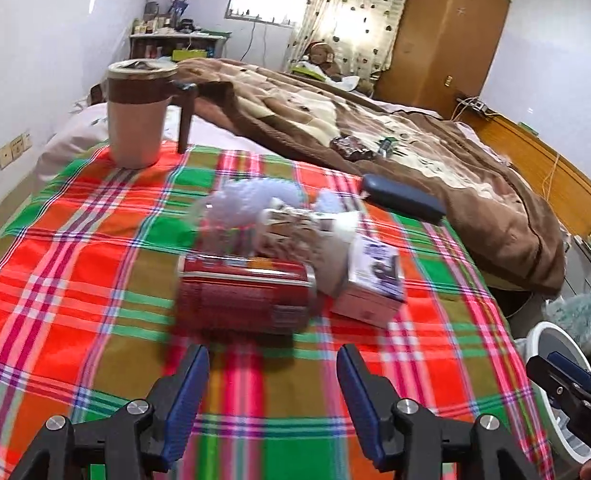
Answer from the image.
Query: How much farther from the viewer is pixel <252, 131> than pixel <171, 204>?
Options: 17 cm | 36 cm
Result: 36 cm
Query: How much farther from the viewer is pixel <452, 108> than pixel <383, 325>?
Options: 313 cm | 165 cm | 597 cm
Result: 165 cm
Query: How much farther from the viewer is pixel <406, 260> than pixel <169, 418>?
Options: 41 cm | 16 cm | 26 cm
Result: 26 cm
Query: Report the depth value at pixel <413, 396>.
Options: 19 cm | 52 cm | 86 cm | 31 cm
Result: 19 cm
